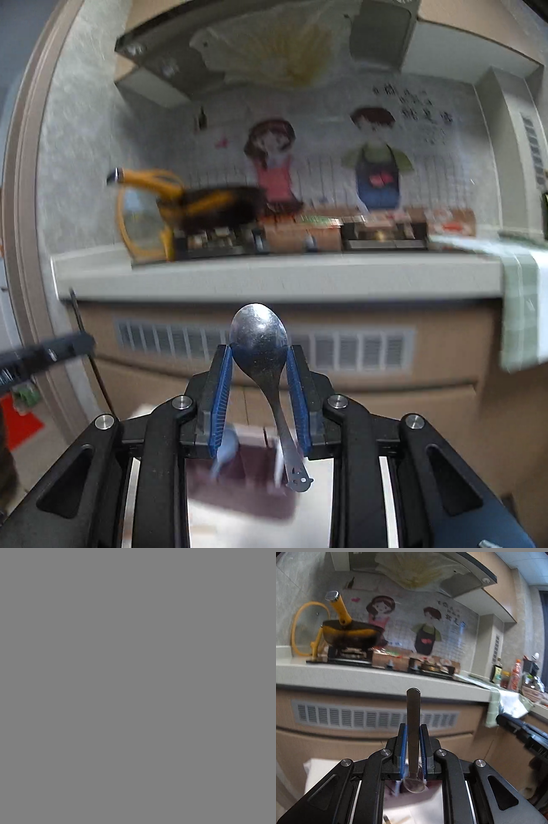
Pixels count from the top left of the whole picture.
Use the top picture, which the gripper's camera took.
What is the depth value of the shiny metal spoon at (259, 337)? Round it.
12 cm from the camera.
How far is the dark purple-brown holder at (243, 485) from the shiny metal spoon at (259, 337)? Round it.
Looks like 23 cm.
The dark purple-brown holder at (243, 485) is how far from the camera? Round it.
It's about 22 cm away.
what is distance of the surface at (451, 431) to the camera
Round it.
Looks like 34 cm.
